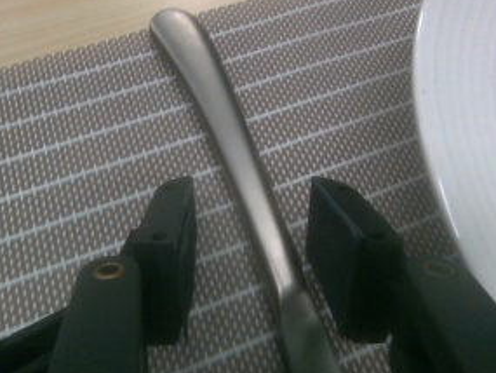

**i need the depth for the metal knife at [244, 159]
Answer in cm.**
The range from the camera to the metal knife at [244, 159] is 11.6 centimetres.

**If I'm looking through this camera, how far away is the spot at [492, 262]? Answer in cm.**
In camera coordinates, the spot at [492, 262] has a depth of 8.0 centimetres.

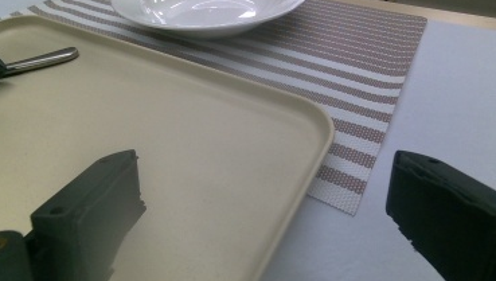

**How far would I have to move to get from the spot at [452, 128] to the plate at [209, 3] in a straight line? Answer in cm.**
Between the spot at [452, 128] and the plate at [209, 3], the distance is 29.1 centimetres.

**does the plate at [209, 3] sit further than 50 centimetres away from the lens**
Nope.

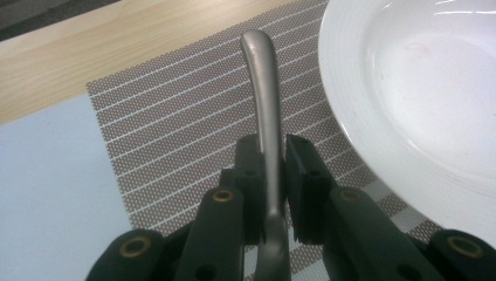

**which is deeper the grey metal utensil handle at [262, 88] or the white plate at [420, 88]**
In terms of distance to the camera, between the grey metal utensil handle at [262, 88] and the white plate at [420, 88] the larger belongs to the white plate.

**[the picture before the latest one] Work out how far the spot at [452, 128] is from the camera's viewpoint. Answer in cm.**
The picture puts the spot at [452, 128] at a depth of 20.5 centimetres.

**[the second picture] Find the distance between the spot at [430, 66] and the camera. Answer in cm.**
The picture puts the spot at [430, 66] at a depth of 26.1 centimetres.

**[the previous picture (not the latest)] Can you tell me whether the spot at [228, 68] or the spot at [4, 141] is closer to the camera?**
Comparing how far the spot at [228, 68] and the spot at [4, 141] are from the camera, the nearer is the spot at [4, 141].

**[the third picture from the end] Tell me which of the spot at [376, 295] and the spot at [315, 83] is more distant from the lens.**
Between the spot at [376, 295] and the spot at [315, 83], the greater distance from the camera belongs to the spot at [315, 83].

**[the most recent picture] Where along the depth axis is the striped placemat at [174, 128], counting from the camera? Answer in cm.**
The camera is separated from the striped placemat at [174, 128] by 17.1 centimetres.

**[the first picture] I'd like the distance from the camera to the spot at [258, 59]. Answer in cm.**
In camera coordinates, the spot at [258, 59] has a depth of 13.4 centimetres.

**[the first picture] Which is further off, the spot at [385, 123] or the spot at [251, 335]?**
Of the spot at [385, 123] and the spot at [251, 335], the more distant from the viewpoint is the spot at [385, 123].

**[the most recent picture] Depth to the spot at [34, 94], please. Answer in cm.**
Relative to the camera, the spot at [34, 94] sits at a depth of 19.9 centimetres.

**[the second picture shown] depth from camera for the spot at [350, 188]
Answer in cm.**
Seen from the camera, the spot at [350, 188] lies at a depth of 17.0 centimetres.

